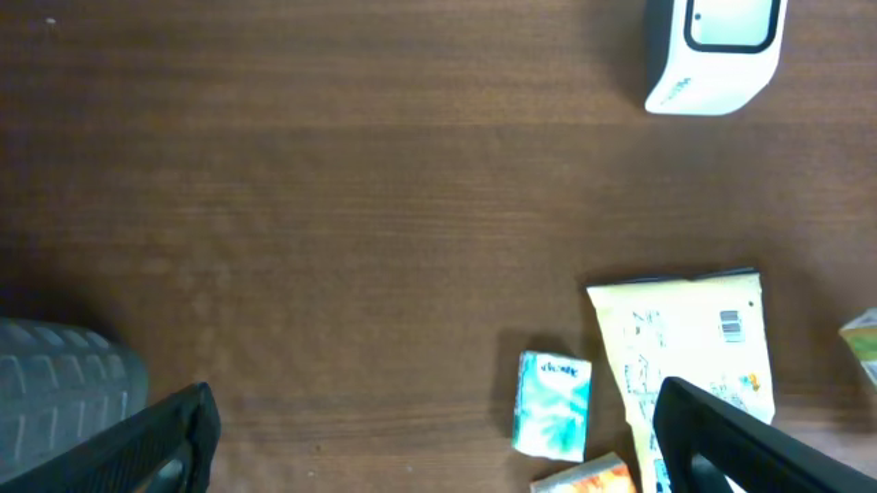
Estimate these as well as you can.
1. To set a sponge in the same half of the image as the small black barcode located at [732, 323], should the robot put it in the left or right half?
right
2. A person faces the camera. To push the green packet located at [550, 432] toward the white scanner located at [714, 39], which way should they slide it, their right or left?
left
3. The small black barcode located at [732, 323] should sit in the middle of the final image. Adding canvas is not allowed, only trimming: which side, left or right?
left
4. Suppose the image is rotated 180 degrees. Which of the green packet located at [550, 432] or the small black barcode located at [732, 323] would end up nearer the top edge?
the green packet
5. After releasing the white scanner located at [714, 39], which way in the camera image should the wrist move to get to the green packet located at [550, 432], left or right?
left
